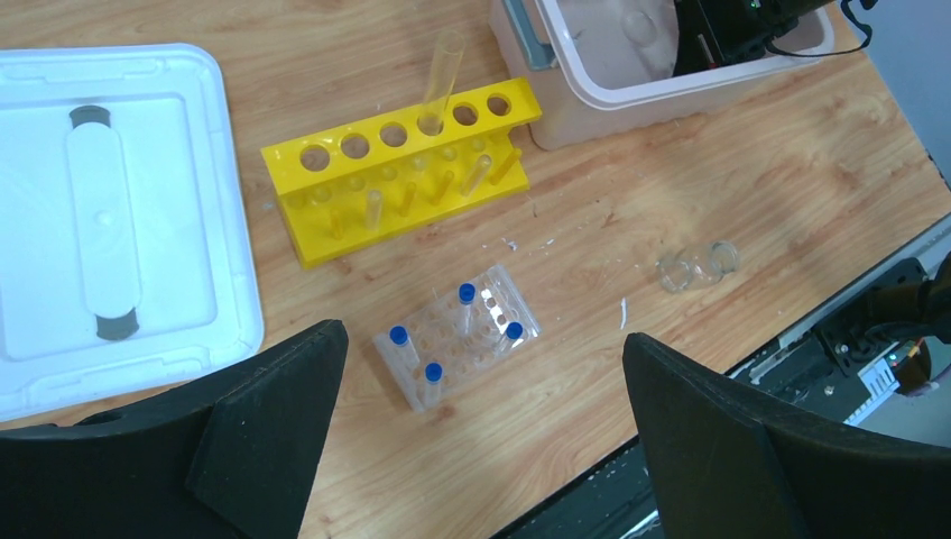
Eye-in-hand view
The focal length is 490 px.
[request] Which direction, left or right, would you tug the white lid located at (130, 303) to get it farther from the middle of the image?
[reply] left
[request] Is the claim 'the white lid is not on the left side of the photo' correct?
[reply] no
